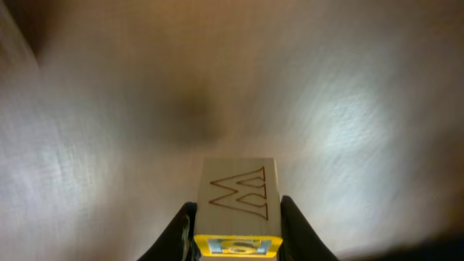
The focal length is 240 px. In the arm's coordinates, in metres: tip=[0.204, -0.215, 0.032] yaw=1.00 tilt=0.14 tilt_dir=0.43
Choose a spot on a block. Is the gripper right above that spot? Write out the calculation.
Block: pixel (237, 218)
Spot straight below the gripper: (229, 214)
Offset right in the image ≈ 0.001 m
Offset up in the image ≈ 0.013 m
Image right, in the arm's axes = (cos(yaw), sin(yaw)) = (cos(1.00), sin(1.00)) = (0.540, 0.841)
Image up, in the arm's axes = (-sin(yaw), cos(yaw)) = (-0.841, 0.540)
Move = offset right · image right + offset up · image up = 0.001 · (0.540, 0.841) + 0.013 · (-0.841, 0.540) = (-0.010, 0.008) m
New position = tip + move = (0.204, -0.215) + (-0.010, 0.008) = (0.194, -0.207) m
Distance to move = √((-0.010)² + 0.008²) = 0.013 m
Lined up (within 0.02 m)? 0.013 < 0.02, so yes
